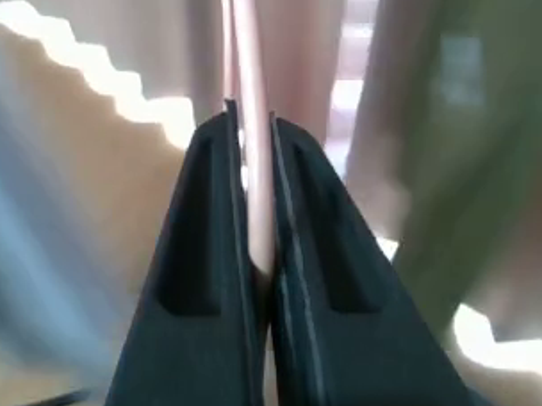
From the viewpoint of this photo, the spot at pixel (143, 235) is 53.8in away.
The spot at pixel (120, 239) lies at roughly 53.6in from the camera.
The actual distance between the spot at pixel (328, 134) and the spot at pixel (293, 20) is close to 8.7in.
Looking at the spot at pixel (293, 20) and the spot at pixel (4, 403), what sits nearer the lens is the spot at pixel (293, 20).
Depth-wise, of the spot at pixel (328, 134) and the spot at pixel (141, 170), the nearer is the spot at pixel (328, 134).
